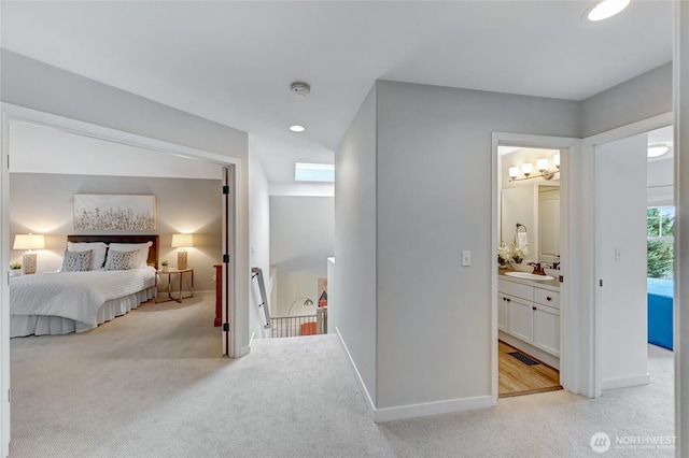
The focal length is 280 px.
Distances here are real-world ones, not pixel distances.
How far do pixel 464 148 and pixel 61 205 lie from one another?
7.35 meters

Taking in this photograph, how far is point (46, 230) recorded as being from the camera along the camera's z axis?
5.50m

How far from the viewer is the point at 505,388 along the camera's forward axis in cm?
235

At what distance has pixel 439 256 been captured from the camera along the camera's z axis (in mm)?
2055

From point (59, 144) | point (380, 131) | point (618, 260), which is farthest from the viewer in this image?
point (59, 144)

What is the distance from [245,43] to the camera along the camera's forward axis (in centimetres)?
159

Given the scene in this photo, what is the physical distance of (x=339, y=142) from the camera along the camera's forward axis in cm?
332

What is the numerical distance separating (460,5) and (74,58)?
225 cm

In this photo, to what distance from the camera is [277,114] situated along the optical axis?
2.56m

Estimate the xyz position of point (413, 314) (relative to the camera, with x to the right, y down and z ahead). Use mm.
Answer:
(498, 614, 2021)

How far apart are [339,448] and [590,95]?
3.17m

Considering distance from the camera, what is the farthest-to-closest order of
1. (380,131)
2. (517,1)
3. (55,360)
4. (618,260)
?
(55,360)
(618,260)
(380,131)
(517,1)

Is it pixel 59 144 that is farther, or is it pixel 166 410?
pixel 59 144

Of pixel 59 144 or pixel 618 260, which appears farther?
pixel 59 144

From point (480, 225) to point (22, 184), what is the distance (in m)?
8.02

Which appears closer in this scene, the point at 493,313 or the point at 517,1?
the point at 517,1

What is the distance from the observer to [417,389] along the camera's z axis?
2.03 m

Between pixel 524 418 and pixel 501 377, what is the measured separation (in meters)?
0.54

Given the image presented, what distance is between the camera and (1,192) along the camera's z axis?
5.36 feet

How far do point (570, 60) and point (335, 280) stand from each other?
3222 millimetres

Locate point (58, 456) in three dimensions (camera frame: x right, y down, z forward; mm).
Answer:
(-1720, 1370, 1695)

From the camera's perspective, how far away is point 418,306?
2.03 meters

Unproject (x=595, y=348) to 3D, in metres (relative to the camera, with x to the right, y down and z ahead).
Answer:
(2.00, 0.95, 2.24)
